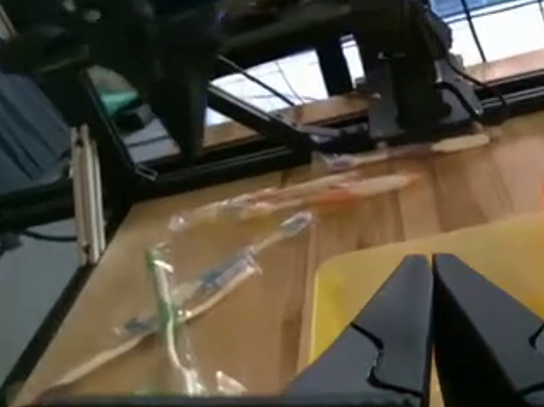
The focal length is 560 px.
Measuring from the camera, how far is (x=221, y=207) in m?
0.599

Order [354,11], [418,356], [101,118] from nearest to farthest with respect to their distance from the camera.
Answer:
[418,356] < [354,11] < [101,118]

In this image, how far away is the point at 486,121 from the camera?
1.926 feet

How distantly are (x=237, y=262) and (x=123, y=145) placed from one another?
24.6cm

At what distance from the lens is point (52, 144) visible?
10.836 ft

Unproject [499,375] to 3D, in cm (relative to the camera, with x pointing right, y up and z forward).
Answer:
(2.6, -2.0, 6.1)

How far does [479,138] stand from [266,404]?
22.26 inches

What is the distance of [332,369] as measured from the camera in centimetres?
6.3

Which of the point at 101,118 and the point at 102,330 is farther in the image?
the point at 101,118

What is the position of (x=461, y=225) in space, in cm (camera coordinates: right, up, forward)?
(16.3, -1.9, 46.3)

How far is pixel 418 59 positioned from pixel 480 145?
0.379 feet

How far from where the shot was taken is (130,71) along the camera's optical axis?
34.8 centimetres

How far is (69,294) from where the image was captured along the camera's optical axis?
1.903 feet

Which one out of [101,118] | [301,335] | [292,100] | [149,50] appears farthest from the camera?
[292,100]

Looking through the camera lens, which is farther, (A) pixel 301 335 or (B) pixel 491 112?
(B) pixel 491 112

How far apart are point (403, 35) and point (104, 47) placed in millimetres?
325

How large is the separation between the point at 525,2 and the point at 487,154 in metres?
3.312

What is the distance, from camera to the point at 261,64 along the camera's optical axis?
3.243ft

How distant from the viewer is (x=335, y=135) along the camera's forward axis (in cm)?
62.7

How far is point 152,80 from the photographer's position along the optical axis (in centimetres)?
34.8

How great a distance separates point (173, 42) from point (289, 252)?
23.5 centimetres

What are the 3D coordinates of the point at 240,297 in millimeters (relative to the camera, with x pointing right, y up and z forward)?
(-23, -78, 484)

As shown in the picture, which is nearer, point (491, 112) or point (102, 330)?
point (102, 330)
